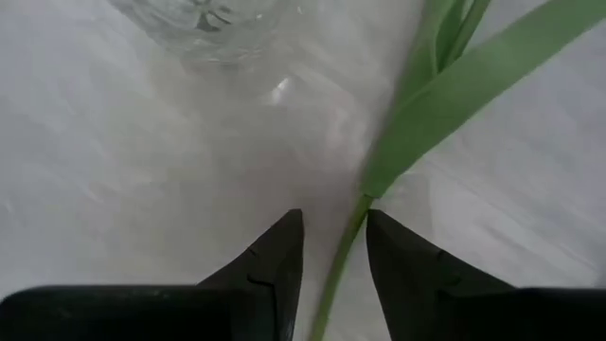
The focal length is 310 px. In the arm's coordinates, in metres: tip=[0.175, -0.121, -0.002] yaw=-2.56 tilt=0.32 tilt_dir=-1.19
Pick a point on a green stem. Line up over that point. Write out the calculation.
Green stem: pixel (365, 202)
Where the gripper would land: (336, 224)
Gap right in the image ≈ 0.010 m
Gap up in the image ≈ 0.009 m
Image right, in the arm's axes = (cos(yaw), sin(yaw)) = (cos(-2.56), sin(-2.56)) = (-0.836, -0.549)
Image up, in the arm's axes = (-sin(yaw), cos(yaw)) = (0.549, -0.836)
Move = gap right × image right + gap up × image up = 0.010 × (-0.836, -0.549) + 0.009 × (0.549, -0.836) = (-0.003, -0.013) m
New position = tip + move = (0.175, -0.121) + (-0.003, -0.013) = (0.172, -0.134) m
Distance to move = √((-0.003)² + (-0.013)²) = 0.013 m
Lined up to begin with (within 0.02 m)? 0.013 < 0.02, so yes
